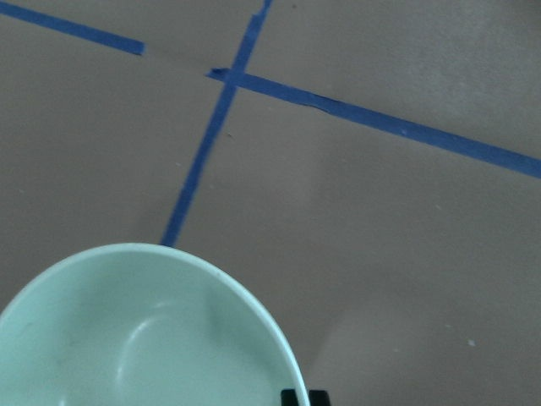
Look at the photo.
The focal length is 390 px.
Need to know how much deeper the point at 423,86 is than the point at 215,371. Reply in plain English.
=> Around 1.3 in deeper.
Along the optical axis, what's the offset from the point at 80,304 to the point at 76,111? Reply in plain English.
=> By about 3.8 in.
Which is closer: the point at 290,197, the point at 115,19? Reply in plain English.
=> The point at 290,197 sits closer.
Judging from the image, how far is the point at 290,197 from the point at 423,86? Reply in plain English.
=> I'd say 4.0 in.
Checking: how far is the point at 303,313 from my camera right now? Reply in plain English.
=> It's about 8.8 in away.
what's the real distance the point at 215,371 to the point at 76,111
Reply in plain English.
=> roughly 8.0 in
